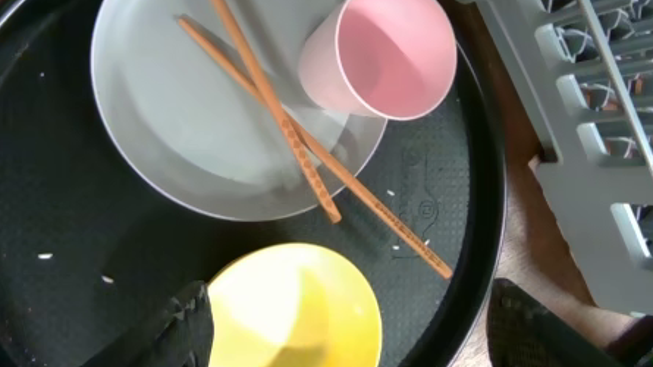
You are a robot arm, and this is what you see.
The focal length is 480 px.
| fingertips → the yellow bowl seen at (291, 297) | 23.5cm |
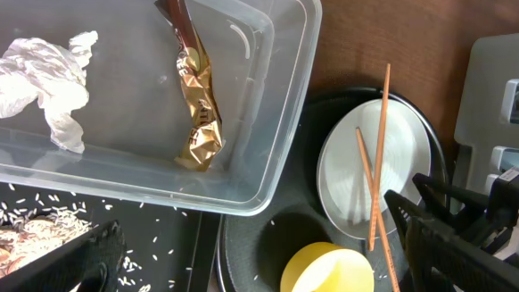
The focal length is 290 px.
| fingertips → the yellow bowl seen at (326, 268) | 33.4cm |
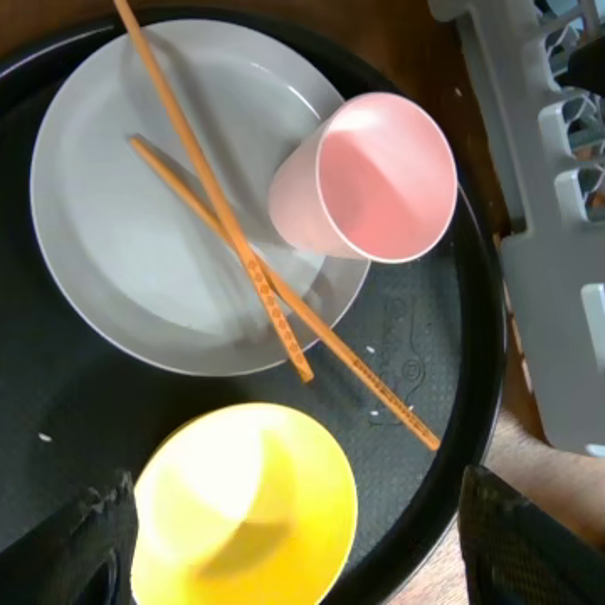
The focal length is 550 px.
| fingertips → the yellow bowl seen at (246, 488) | 23.1cm |
